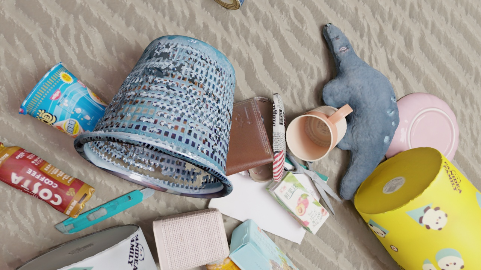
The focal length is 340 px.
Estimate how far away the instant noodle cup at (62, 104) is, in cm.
54.2
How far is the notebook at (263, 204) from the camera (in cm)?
67.2
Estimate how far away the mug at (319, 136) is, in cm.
62.0
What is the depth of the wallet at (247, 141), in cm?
60.1
